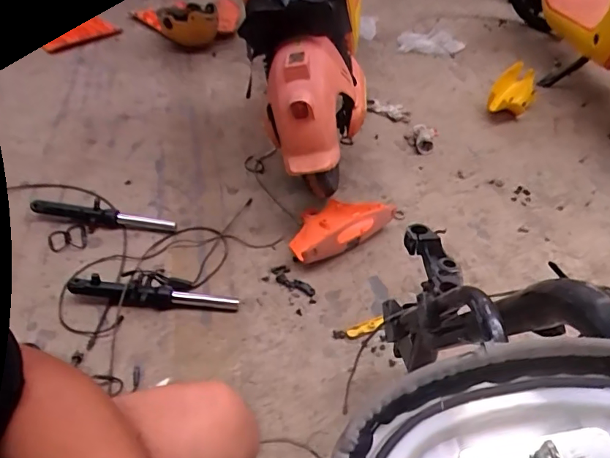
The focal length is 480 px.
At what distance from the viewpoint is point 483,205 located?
139.8 centimetres

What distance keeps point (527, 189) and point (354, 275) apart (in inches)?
26.54

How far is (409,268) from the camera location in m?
1.16

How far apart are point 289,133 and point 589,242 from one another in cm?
88.4

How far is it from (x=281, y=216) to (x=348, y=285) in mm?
289

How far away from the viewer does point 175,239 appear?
46.00 inches

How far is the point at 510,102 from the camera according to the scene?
5.838ft

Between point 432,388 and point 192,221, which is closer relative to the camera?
point 432,388

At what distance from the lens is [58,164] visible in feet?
4.49

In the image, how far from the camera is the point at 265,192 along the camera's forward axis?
134.6 cm

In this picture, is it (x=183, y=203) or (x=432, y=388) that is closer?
(x=432, y=388)

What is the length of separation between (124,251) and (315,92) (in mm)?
578

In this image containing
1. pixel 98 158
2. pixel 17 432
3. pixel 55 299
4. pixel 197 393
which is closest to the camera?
pixel 17 432

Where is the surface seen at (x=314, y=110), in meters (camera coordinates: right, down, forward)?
(0.022, -0.266, 1.070)

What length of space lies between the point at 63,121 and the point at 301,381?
3.417ft

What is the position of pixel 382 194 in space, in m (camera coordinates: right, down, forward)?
(0.220, -0.097, 1.364)

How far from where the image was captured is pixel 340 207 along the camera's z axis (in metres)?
1.24

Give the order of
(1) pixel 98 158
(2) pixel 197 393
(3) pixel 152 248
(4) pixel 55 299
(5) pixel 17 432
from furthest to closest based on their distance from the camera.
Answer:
(1) pixel 98 158 > (3) pixel 152 248 > (4) pixel 55 299 > (2) pixel 197 393 > (5) pixel 17 432

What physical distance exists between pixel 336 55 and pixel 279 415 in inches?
31.99

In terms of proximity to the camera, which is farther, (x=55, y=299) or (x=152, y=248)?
(x=152, y=248)

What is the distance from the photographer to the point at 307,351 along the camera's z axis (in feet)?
3.22

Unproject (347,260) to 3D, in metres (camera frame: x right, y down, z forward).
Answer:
(0.107, 0.078, 1.197)

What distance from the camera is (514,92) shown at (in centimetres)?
192.8
